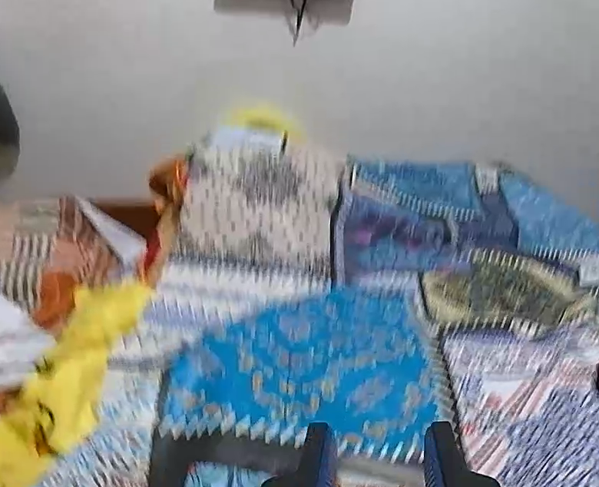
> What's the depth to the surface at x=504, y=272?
I'd estimate 58 centimetres.
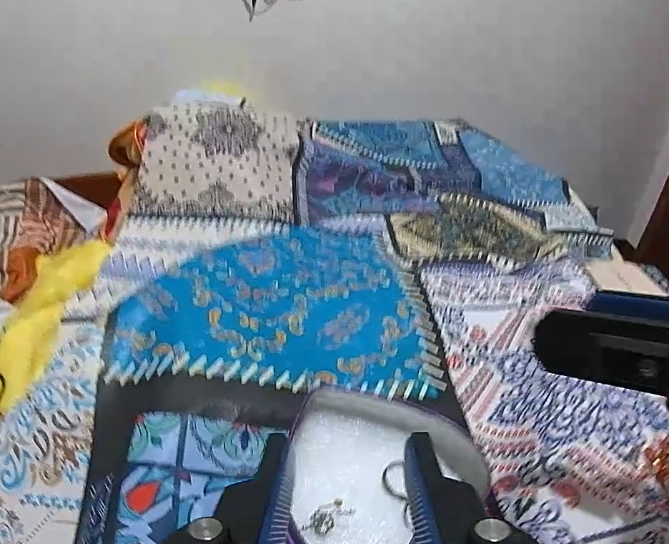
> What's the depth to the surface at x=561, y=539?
I'd estimate 15 centimetres.
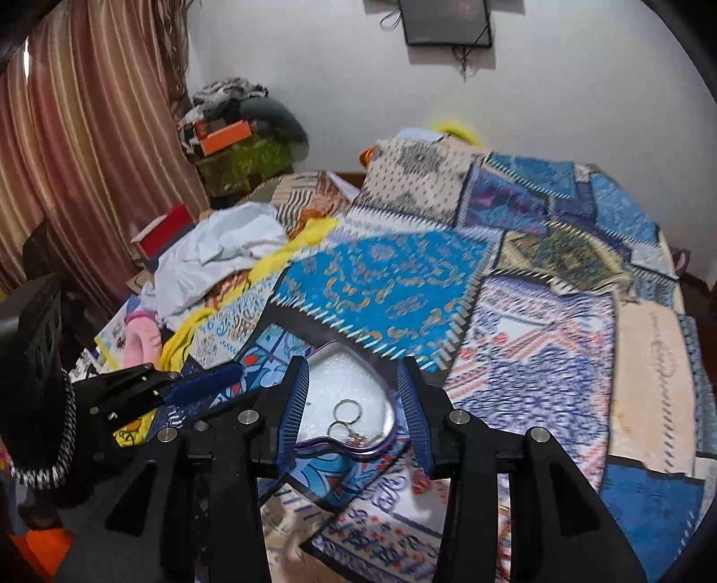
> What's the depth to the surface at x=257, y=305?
I'd estimate 33 centimetres.
